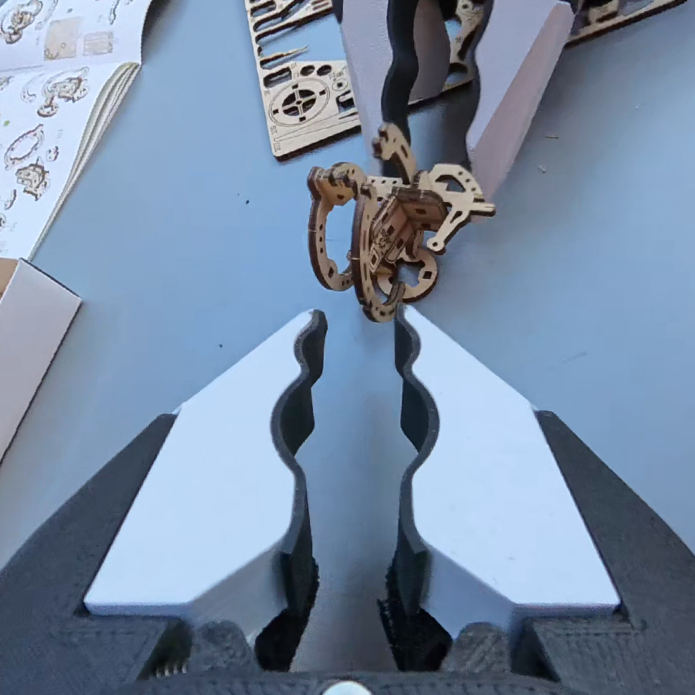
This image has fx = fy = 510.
### Range to the plywood parts sheet located at [301, 100]?
[A] 42.6 cm
[B] 24.6 cm
B

### How far does the grey table located at [676, 343] lie from the point of view of this shot?
[A] 14.8 cm
[B] 9.4 cm
[C] 23.3 cm
A

### In the actual world, the plywood parts sheet located at [301, 100] is how far from the grey table located at [676, 343]?
[A] 5.4 cm
[B] 36.4 cm
[C] 19.3 cm
[D] 10.2 cm
C

### Please tell me the depth of the open instruction booklet located at [38, 120] as seen from the camera.
[A] 29.5 cm
[B] 13.7 cm
A

### Give me the depth of the spot at pixel [533, 287].
[A] 17.0 cm
[B] 8.6 cm
A

### Which is nearer in depth, the spot at pixel [144, 631] or the spot at pixel [296, 132]?
[A] the spot at pixel [296, 132]
[B] the spot at pixel [144, 631]
B

### How far away does the spot at pixel [326, 70] sit from the point where this was shot?
[A] 79.8 cm
[B] 44.7 cm
[C] 142.5 cm
[D] 25.0 cm
D

### How far from the camera would you say the spot at pixel [318, 331] is?
[A] 20.5 cm
[B] 12.7 cm
[C] 33.4 cm
B

